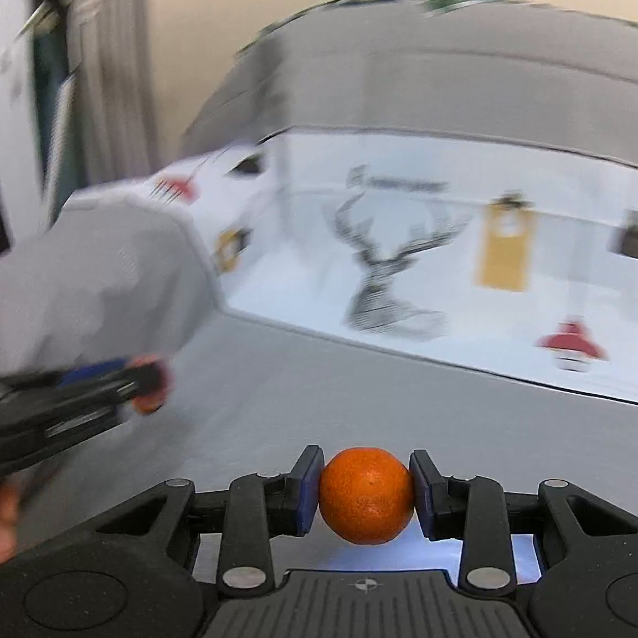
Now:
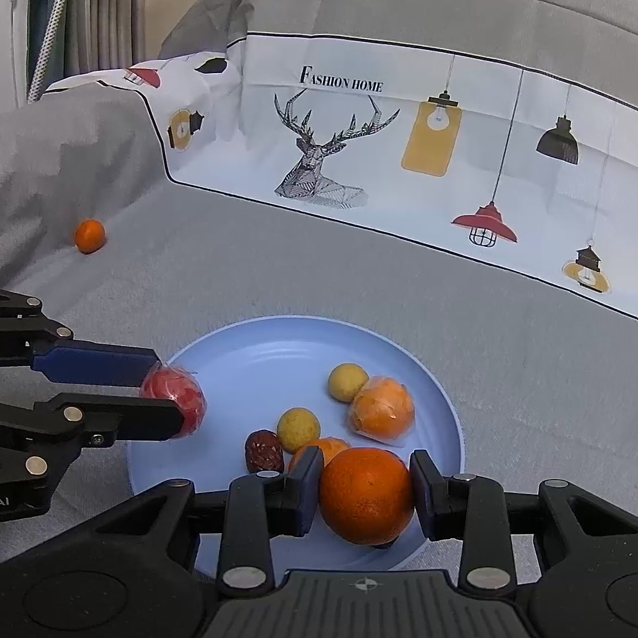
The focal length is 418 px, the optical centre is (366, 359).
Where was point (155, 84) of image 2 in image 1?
[192, 197]
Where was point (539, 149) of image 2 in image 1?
[620, 251]
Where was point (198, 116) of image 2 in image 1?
[243, 233]
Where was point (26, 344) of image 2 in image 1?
moved
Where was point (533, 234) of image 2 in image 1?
[615, 347]
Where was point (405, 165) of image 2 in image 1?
[480, 281]
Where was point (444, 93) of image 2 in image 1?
[513, 194]
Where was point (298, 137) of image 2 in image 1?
[359, 251]
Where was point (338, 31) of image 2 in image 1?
[391, 123]
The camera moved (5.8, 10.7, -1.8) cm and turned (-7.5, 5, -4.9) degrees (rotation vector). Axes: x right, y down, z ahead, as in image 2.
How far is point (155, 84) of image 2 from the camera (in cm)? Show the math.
In image 1: (192, 197)
Lens distortion: too large to triangulate
Depth ≈ 43.0 cm
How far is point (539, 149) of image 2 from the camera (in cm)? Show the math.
In image 1: (620, 251)
Lens distortion: too large to triangulate
Depth ≈ 45.9 cm
